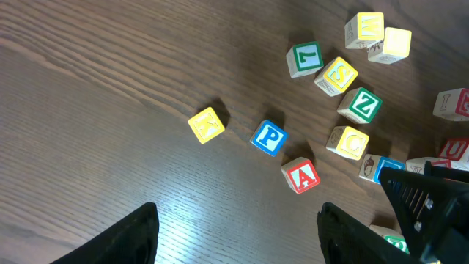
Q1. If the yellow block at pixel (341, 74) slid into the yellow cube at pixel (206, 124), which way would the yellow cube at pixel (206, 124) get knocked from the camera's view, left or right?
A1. left

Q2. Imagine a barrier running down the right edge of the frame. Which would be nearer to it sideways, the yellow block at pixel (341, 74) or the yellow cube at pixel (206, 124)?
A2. the yellow block

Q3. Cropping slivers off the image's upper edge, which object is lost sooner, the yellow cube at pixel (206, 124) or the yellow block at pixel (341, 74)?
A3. the yellow block

